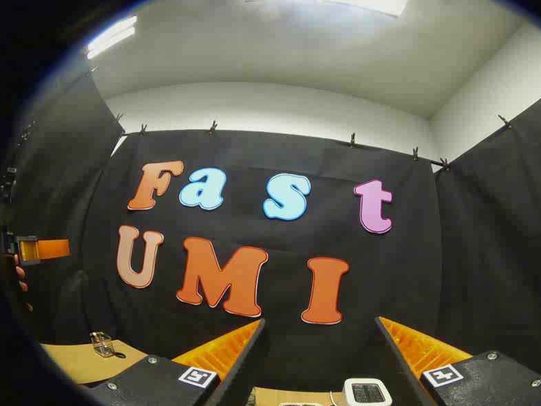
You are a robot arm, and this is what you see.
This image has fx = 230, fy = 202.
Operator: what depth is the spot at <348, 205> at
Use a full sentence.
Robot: The z-distance from the camera to the spot at <348, 205> is 905 millimetres.
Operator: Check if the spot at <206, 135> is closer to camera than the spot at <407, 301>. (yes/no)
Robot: No.
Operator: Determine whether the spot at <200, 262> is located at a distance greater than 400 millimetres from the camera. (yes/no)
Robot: Yes.
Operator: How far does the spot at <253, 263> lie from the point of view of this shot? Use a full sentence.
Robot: The depth of the spot at <253, 263> is 819 millimetres.
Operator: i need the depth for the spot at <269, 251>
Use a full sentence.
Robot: The camera sees the spot at <269, 251> at a depth of 837 millimetres.
